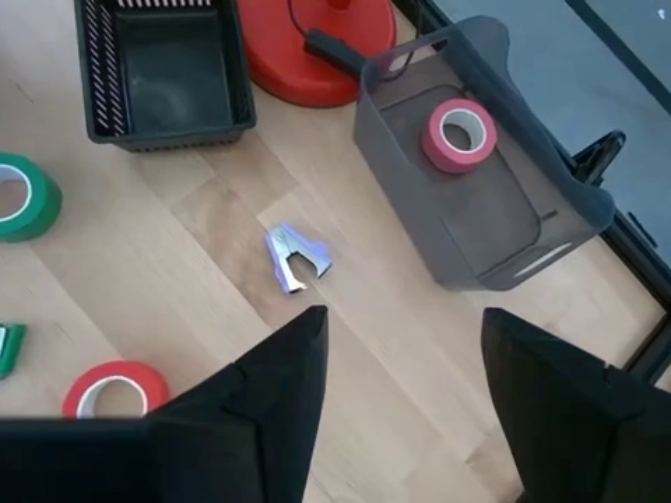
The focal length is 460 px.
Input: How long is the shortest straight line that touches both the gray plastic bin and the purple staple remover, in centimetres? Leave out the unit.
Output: 6.4
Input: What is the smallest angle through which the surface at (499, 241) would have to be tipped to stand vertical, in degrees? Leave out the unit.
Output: 89
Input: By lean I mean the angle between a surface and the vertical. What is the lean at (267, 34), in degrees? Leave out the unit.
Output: 85
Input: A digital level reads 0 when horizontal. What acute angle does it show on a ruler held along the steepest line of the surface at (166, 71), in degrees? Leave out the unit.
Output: 1
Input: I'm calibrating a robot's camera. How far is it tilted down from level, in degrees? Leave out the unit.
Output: 75
